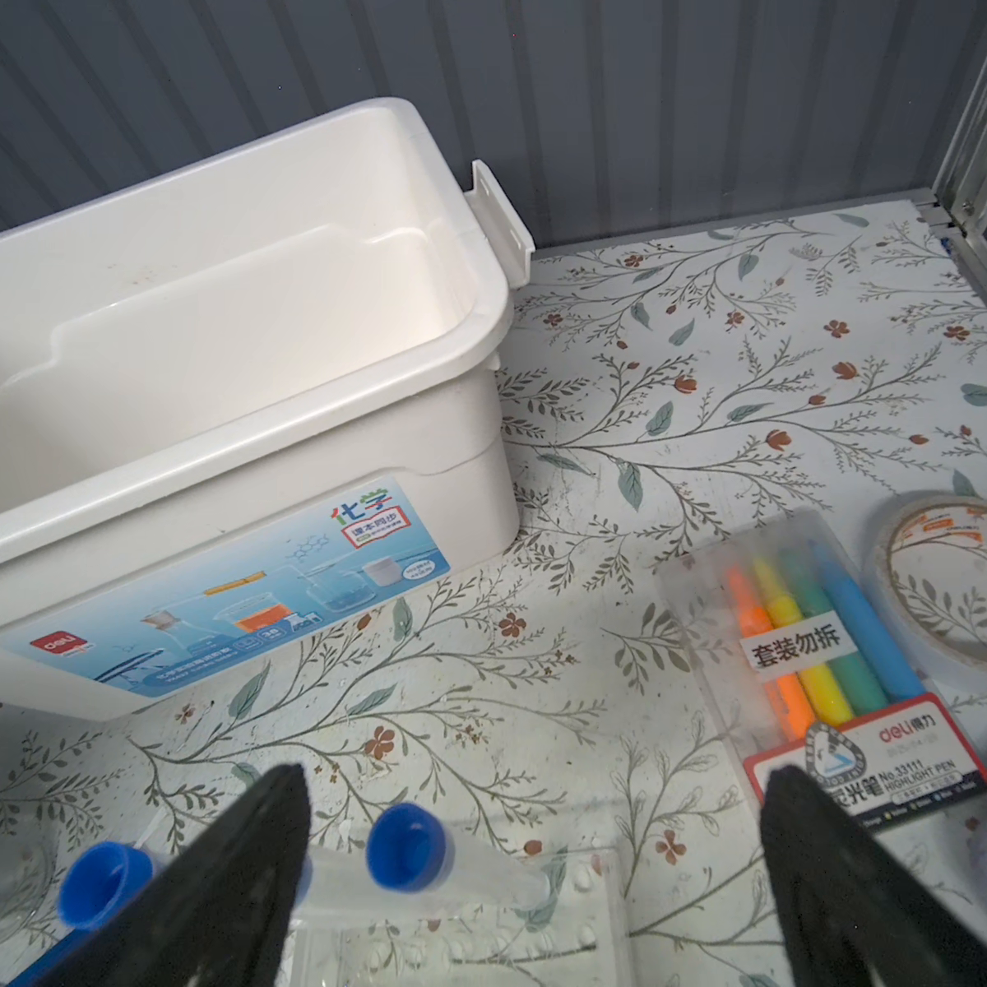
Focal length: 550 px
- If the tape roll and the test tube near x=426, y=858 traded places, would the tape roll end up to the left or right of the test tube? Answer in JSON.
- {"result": "left"}
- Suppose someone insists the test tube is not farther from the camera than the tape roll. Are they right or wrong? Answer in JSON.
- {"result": "right"}
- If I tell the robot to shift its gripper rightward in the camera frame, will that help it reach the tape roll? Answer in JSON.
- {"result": "yes"}
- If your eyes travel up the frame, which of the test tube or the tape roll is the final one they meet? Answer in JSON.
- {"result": "the tape roll"}
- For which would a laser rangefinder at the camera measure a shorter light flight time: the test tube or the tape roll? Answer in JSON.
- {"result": "the test tube"}
